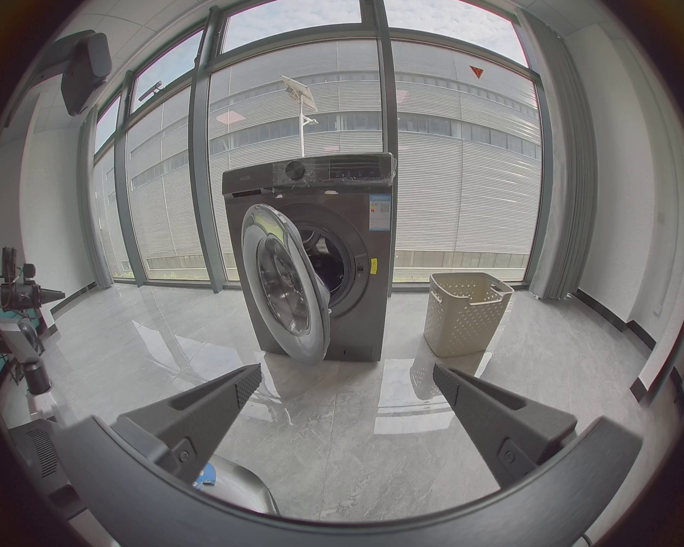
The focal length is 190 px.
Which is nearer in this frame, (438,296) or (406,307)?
(438,296)

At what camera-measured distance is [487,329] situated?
715 mm

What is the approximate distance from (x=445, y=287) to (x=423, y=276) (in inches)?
21.06

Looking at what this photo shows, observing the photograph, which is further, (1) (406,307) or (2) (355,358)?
(1) (406,307)

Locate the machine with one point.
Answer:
[320,255]

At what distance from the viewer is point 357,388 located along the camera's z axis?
679mm

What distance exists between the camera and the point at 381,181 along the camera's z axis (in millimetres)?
499

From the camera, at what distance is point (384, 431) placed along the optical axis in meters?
0.501

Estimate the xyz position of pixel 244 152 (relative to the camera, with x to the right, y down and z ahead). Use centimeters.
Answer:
(-74.7, -92.1, 115.0)

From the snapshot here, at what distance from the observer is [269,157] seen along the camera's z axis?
116.3cm

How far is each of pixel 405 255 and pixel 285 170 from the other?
1.078 meters

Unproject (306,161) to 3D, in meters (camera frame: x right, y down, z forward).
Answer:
(-0.111, -0.338, 0.505)

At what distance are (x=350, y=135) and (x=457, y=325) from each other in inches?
50.98

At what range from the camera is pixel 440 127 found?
948mm

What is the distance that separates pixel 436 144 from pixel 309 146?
2.848 ft

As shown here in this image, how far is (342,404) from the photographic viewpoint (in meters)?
0.610

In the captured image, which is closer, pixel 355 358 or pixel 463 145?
pixel 355 358

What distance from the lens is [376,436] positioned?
48.7 centimetres

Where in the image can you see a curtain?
[569,179]
